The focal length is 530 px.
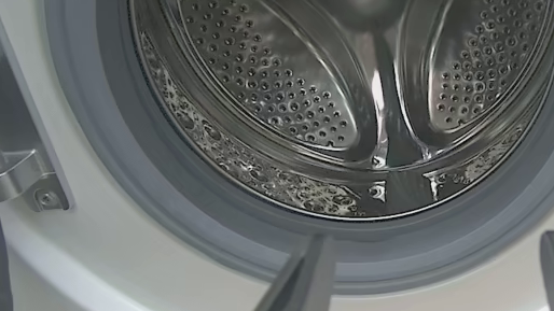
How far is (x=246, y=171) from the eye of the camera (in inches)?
15.44

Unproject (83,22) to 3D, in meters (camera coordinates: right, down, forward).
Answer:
(-0.101, -0.072, 0.332)

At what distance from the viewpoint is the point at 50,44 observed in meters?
0.341

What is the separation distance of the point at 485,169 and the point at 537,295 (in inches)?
4.07

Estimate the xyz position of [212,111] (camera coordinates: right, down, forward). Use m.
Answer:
(-0.044, -0.031, 0.419)

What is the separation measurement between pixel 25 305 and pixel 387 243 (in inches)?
10.07

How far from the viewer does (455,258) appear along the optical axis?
362 mm

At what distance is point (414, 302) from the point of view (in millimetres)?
377

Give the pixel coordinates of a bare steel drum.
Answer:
(351, 14)

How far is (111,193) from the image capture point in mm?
381

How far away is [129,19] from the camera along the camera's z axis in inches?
14.84

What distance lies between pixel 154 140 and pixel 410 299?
0.677ft

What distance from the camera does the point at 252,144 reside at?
410 millimetres

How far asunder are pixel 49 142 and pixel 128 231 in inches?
2.90

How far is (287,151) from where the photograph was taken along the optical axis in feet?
1.344
